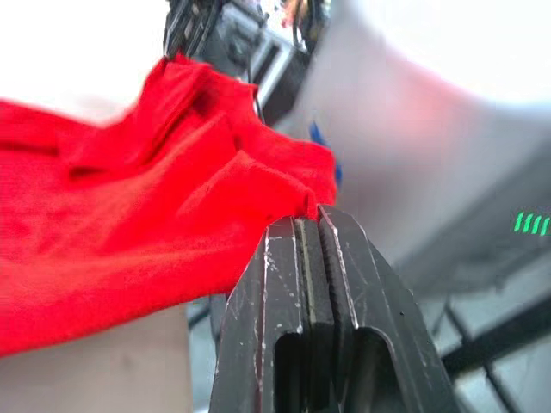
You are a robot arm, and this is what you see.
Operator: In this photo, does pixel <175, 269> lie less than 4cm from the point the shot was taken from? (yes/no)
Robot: No.
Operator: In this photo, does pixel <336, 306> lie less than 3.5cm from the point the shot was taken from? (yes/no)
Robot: No.
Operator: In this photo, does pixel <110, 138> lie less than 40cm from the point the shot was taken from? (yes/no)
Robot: Yes.
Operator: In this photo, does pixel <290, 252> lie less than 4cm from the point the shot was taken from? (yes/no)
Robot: No.
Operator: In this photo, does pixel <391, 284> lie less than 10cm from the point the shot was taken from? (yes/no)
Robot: Yes.
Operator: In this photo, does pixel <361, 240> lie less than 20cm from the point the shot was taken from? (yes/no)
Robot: Yes.
